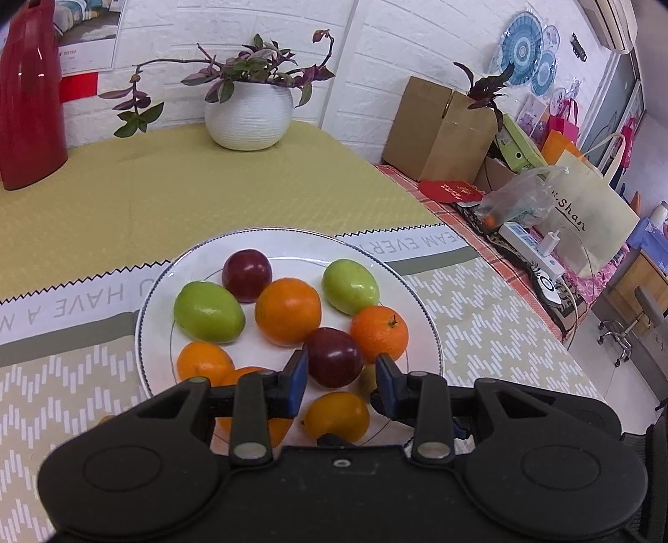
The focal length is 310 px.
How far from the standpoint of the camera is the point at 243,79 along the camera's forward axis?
35.1 cm

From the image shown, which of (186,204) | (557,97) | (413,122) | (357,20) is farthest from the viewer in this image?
(557,97)

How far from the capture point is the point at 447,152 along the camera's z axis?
687 mm

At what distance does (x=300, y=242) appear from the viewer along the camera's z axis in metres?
0.260

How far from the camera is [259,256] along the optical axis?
21.4 cm

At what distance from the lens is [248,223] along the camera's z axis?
1.003 ft

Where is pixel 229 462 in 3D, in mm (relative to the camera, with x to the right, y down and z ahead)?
(-24, 38, 56)

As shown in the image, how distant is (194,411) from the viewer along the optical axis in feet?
0.235

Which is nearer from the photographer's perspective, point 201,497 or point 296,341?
point 201,497

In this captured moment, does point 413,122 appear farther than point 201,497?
Yes

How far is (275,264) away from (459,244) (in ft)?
0.813

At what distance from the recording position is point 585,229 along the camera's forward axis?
642mm

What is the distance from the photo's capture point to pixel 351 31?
0.482 meters

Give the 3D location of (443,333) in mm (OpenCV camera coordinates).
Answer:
(89, 42, 264)

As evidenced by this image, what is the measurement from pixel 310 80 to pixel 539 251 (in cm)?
59.1

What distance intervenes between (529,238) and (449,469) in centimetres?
75.1

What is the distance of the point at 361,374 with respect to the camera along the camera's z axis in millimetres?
194

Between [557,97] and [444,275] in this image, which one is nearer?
[444,275]

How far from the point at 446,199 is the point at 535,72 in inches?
31.93

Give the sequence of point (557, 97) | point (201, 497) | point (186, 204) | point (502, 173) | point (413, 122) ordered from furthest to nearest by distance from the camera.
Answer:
point (557, 97) → point (502, 173) → point (413, 122) → point (186, 204) → point (201, 497)

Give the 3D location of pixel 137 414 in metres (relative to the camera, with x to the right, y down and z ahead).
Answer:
(-0.056, 0.035, 0.066)

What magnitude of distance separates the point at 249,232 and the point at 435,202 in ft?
1.704

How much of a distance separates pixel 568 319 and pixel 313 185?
0.546 metres
